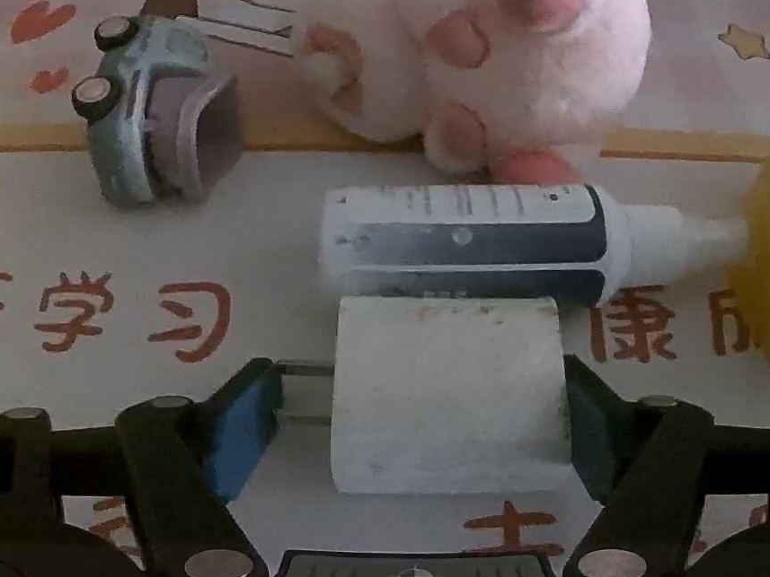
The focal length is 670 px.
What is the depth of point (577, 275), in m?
0.16
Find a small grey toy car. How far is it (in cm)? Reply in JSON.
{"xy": [155, 110], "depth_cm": 17.7}
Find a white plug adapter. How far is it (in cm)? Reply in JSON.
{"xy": [449, 397], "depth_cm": 13.0}
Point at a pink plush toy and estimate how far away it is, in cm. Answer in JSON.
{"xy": [506, 48], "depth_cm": 16.8}
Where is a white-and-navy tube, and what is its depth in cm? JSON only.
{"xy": [506, 240], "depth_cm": 15.7}
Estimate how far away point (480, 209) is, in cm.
16.0
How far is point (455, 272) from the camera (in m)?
0.15
